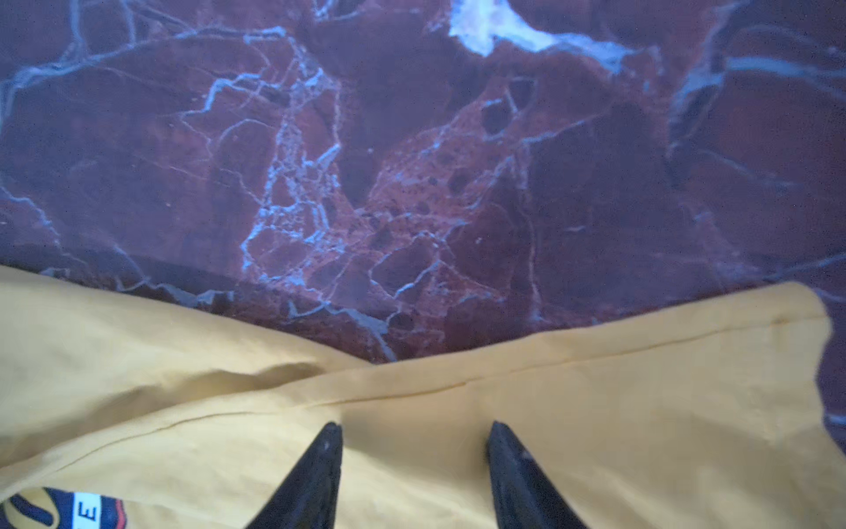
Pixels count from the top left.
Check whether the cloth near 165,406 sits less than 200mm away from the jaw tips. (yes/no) yes
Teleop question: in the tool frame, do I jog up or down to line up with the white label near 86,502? down
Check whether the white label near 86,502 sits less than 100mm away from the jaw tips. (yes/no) no
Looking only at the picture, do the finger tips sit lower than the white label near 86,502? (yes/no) no
